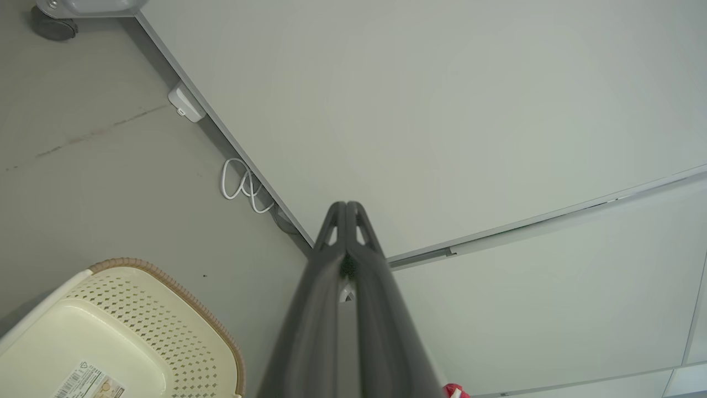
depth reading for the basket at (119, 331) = 39.9 cm
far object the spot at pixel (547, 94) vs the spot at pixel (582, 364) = The spot at pixel (582, 364)
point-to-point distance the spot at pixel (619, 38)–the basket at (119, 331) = 107.2 cm
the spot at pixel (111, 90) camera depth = 53.4 cm
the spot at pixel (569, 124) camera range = 63.0 cm
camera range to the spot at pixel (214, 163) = 73.5 cm
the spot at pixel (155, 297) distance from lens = 37.8 cm
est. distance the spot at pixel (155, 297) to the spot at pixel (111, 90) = 45.0 cm
